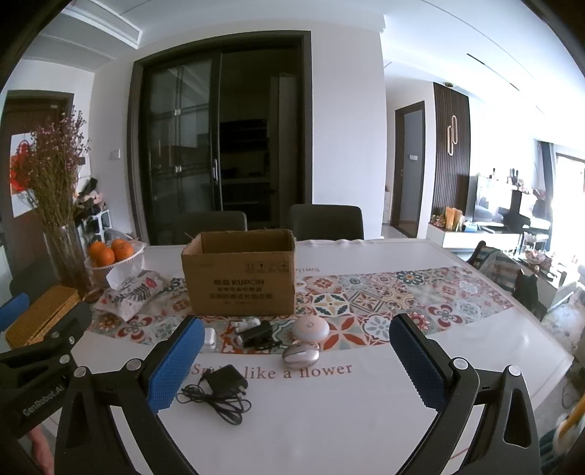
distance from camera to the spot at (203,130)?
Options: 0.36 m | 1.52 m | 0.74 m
1.52 m
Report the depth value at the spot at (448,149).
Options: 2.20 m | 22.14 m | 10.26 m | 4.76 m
2.20 m
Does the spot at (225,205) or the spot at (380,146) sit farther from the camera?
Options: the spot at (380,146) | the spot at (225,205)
the spot at (225,205)
